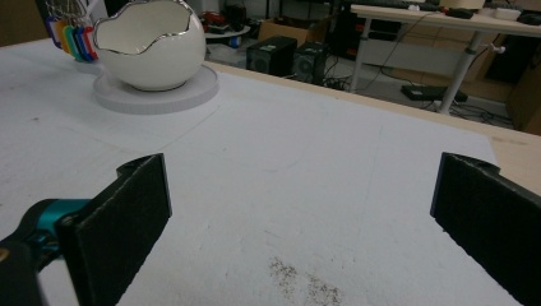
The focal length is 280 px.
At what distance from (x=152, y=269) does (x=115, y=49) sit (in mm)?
295

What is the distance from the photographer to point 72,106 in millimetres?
342

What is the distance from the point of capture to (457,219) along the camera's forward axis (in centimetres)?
8.5

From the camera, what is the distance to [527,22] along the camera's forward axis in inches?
44.11

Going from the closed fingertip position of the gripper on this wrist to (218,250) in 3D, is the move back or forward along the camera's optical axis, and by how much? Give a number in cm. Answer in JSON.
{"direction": "forward", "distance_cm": 7.8}

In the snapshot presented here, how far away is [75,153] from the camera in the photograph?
0.876 ft

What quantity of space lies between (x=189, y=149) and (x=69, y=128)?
5.61 inches

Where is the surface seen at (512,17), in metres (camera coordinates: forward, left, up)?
(1.169, -1.024, 0.573)

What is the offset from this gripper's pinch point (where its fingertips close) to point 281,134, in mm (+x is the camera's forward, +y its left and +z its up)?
(204, -4, 27)

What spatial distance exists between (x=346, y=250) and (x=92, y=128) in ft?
0.953

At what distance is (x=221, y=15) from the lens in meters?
2.877

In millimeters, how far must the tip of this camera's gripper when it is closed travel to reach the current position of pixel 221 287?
104

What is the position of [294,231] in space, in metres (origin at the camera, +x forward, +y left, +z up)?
(0.208, -0.018, -0.059)

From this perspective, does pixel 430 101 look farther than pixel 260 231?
Yes

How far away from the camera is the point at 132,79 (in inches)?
13.10

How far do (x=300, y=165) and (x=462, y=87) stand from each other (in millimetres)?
2547

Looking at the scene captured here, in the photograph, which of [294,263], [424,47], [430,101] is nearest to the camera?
[294,263]

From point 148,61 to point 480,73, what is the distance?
8.589 ft

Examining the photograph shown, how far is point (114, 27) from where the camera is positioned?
35.7 cm

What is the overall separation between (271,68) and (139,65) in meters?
1.398

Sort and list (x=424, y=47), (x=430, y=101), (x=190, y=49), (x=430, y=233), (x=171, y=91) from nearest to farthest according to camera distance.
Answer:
(x=430, y=233) → (x=190, y=49) → (x=171, y=91) → (x=424, y=47) → (x=430, y=101)

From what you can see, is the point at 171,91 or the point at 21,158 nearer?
the point at 21,158

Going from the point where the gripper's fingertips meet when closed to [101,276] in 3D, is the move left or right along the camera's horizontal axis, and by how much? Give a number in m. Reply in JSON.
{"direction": "left", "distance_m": 0.043}

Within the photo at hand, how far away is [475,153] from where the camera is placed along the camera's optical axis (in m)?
0.310

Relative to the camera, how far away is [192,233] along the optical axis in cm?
20.0

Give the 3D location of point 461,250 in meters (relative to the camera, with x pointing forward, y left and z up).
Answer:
(0.202, -0.140, -0.072)
